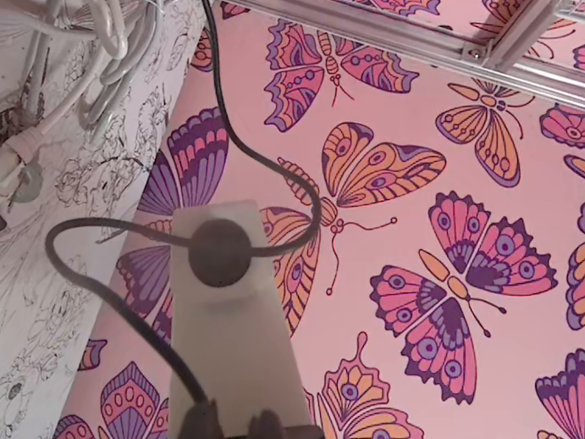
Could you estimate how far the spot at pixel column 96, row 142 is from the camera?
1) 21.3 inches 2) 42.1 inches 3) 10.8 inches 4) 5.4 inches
1) 21.3 inches
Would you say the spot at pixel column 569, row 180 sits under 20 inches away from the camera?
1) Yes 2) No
2) No
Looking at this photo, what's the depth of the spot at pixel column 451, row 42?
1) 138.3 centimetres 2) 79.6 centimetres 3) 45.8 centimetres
2) 79.6 centimetres
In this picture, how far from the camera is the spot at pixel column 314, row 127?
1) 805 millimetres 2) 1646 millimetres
1) 805 millimetres
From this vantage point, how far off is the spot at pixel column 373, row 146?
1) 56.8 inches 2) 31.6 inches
2) 31.6 inches
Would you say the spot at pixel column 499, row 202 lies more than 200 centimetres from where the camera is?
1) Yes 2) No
2) No
